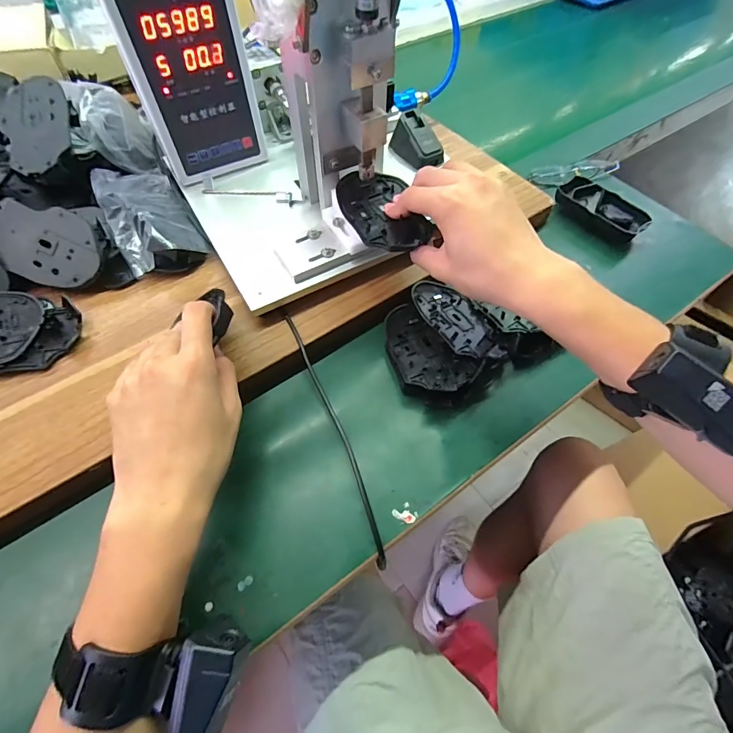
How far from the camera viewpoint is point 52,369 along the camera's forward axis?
0.361 meters

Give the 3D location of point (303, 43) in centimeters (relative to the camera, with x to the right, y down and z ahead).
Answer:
(-4.6, -23.7, 29.3)

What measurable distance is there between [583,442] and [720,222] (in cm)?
79.9

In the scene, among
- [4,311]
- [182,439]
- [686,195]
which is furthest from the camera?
[686,195]

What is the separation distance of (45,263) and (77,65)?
478 millimetres

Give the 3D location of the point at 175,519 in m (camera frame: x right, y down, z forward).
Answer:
(-0.114, 0.091, 0.239)

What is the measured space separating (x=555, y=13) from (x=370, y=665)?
1.406m

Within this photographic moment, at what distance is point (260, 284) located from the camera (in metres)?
0.385

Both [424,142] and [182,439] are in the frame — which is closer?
[182,439]

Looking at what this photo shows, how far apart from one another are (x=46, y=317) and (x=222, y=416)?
0.228 metres

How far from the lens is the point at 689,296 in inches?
18.04

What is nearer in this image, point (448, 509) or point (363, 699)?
point (363, 699)

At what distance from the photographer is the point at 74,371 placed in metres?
0.361

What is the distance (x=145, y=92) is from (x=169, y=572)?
418 millimetres

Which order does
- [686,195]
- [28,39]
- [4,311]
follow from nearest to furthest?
1. [4,311]
2. [28,39]
3. [686,195]

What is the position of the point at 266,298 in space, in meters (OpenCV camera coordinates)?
(-0.095, -0.064, 0.378)

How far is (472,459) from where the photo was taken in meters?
0.353

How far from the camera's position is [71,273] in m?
0.392

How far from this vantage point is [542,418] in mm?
373

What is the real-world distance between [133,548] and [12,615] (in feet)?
0.503

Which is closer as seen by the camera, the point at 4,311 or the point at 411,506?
the point at 411,506

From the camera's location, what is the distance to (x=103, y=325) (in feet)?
1.277

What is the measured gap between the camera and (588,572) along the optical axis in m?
0.468
